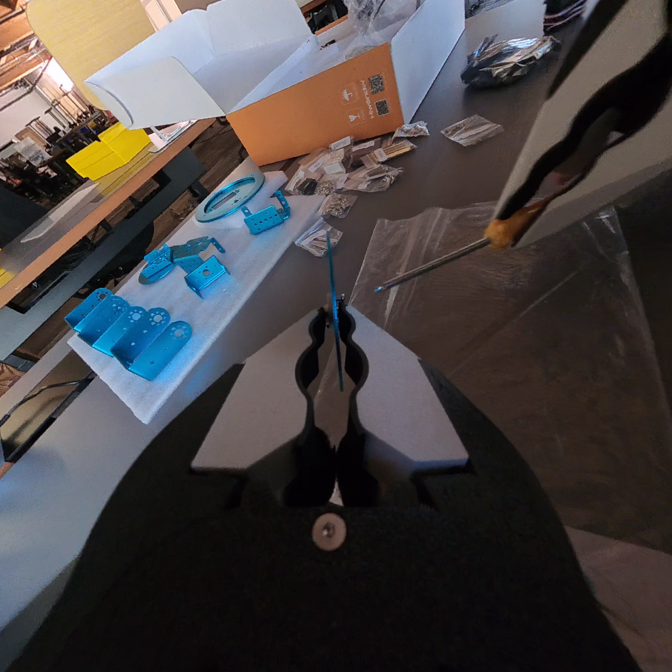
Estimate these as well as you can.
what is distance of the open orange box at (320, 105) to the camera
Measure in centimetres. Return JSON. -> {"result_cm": 38.2}
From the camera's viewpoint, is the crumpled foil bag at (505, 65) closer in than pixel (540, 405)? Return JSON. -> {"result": false}
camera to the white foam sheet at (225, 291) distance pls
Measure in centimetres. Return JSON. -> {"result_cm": 31.4}
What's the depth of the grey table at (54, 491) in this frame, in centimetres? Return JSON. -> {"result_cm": 24.8}
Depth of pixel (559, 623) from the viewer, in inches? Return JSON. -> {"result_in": 1.6}
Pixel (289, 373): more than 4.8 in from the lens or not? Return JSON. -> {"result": false}
